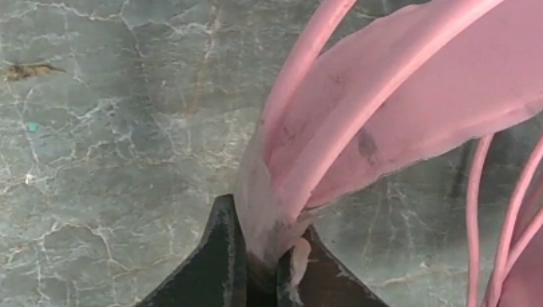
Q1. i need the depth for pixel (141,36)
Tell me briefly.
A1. 8 inches from the camera.

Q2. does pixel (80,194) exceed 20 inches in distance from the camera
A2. no

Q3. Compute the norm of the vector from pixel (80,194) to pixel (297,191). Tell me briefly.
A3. Roughly 5 inches.

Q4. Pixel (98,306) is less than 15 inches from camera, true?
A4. yes

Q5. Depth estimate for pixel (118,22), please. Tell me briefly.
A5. Approximately 8 inches.

